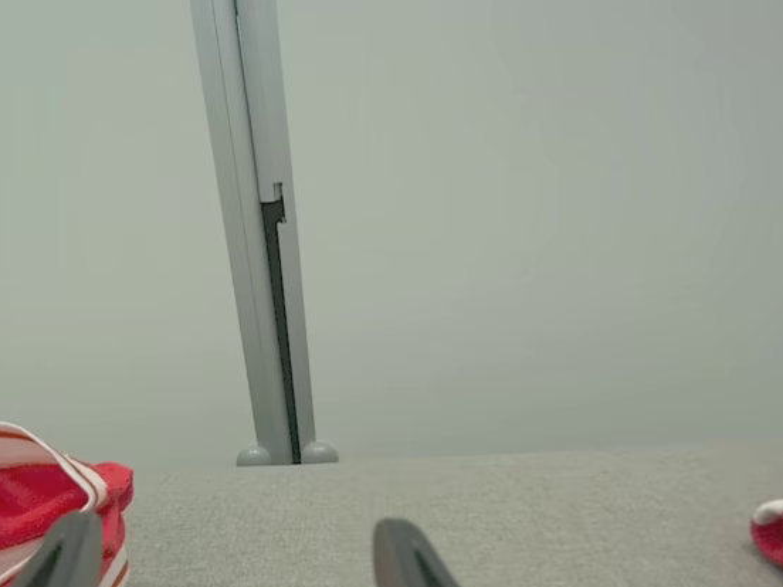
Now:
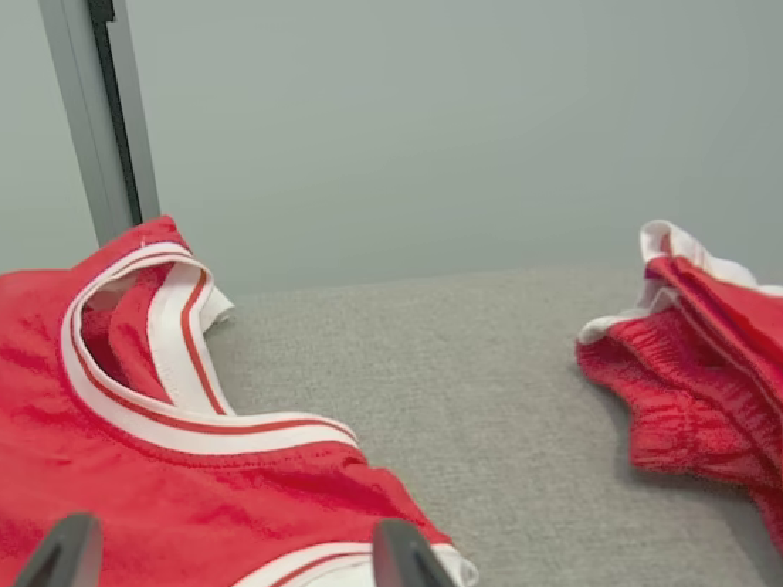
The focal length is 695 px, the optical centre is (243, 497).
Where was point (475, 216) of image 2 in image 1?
[615, 388]
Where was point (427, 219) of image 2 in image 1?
[567, 390]
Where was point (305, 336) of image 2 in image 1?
[472, 504]
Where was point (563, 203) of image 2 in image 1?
[705, 377]
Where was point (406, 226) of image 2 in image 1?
[546, 396]
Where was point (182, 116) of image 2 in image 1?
[339, 301]
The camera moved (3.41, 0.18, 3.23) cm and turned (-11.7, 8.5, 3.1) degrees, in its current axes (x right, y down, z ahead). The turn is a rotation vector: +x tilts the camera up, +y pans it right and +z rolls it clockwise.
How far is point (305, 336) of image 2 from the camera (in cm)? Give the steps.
Same point in image 1: (472, 504)
Lens distortion: small
Without the rotation = (472, 504) rotated by (11.7, -8.5, -3.1) degrees = (362, 353)
Shift in x = 362 − 305 = 57 px
Pixels from centre = 362 − 243 = 119 px
Depth = (focal length × move right − pixels from centre × move ahead) ÷ shift = (695 × 3.41 − 119 × 3.23) ÷ 57 = (2369.95 − 384.37) ÷ 57 = 1985.58 ÷ 57 = 34.8 cm
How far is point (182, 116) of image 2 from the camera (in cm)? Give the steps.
Same point in image 1: (339, 301)
Lens distortion: small
Without the rotation = (339, 301) rotated by (11.7, -8.5, -3.1) degrees = (223, 136)
Shift in x = 223 − 182 = 41 px
Pixels from centre = 223 − 243 = -20 px
Depth = (focal length × move right − pixels from centre × move ahead) ÷ shift = (695 × 3.41 − (-20) × 3.23) ÷ 41 = (2369.95 − (-64.6)) ÷ 41 = 2434.55 ÷ 41 = 59.4 cm
